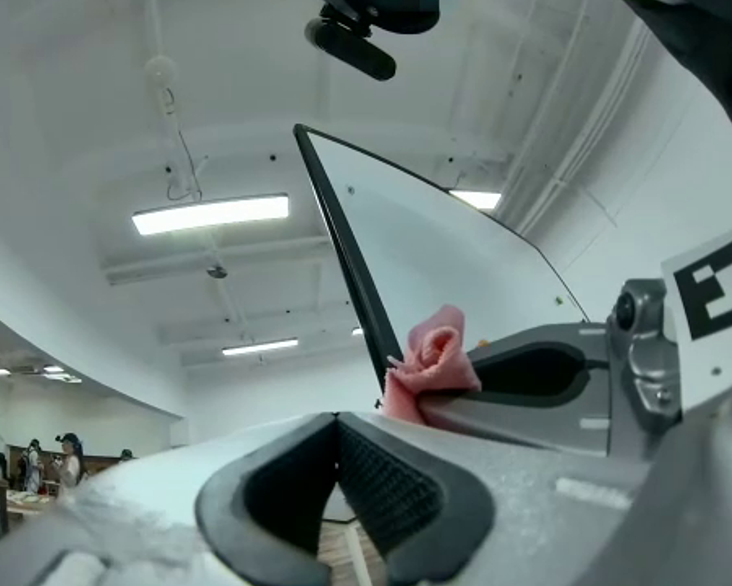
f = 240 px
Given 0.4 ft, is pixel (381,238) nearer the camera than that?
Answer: No.
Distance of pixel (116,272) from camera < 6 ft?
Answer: No.
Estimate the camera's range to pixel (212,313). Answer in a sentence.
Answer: Seen from the camera, pixel (212,313) lies at a depth of 12.1 ft.
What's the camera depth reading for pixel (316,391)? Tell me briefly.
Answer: The camera sees pixel (316,391) at a depth of 17.0 ft.
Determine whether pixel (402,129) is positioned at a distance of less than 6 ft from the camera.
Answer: No.
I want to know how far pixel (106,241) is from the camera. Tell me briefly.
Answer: The scene depth at pixel (106,241) is 6.5 ft.
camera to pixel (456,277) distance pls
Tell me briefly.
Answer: Along the camera's viewing axis, pixel (456,277) is 1.1 ft out.
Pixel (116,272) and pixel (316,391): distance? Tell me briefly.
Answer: The Euclidean distance from pixel (116,272) to pixel (316,391) measures 14.5 ft.
